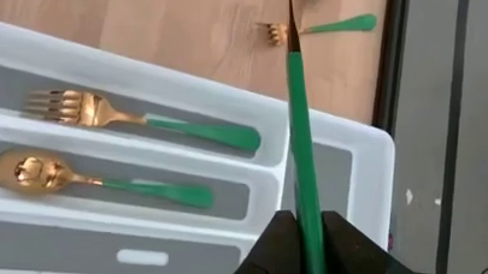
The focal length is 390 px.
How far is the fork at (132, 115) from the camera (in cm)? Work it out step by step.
True size ≈ 19.5 cm
Endpoints: (26, 100), (260, 135)
Size in pixels = √((260 - 26)² + (135 - 100)²) = 237 px
Depth = focal length × true size / size in pixels = 390 × 19.5 / 237 = 32.1 cm
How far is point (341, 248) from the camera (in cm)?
8.2
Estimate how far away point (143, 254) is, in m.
0.328
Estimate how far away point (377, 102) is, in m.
0.460
